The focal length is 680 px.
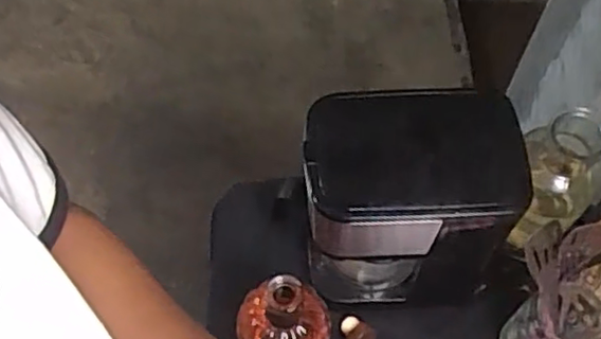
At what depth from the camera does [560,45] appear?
1.022 m

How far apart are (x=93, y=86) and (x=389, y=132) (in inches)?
54.08

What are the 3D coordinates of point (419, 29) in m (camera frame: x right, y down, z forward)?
(0.339, -0.399, 1.933)

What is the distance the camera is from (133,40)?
75.52 inches

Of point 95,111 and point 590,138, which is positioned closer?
point 590,138

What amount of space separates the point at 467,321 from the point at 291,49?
1.236 metres

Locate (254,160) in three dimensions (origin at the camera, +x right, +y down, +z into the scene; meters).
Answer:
(-0.115, -0.023, 1.695)

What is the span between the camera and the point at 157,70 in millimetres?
1882

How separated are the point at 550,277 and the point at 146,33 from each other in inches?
60.17

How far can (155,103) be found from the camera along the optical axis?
181.4 cm

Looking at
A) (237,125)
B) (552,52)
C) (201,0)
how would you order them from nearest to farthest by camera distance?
(552,52) → (237,125) → (201,0)

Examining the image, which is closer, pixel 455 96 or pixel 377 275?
pixel 455 96

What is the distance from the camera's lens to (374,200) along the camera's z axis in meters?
0.590

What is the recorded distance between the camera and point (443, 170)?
0.603 metres

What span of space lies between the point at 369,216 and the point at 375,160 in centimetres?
5.7

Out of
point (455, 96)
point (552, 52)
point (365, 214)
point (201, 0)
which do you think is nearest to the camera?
point (365, 214)

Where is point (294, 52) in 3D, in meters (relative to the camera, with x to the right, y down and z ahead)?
(-0.016, -0.328, 1.902)

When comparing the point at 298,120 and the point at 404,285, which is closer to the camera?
the point at 404,285

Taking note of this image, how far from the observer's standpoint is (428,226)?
0.598m

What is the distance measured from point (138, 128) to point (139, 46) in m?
0.288

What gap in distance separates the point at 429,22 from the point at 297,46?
0.395 metres

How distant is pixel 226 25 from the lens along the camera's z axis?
1.983 metres

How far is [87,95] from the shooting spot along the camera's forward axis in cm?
180.5
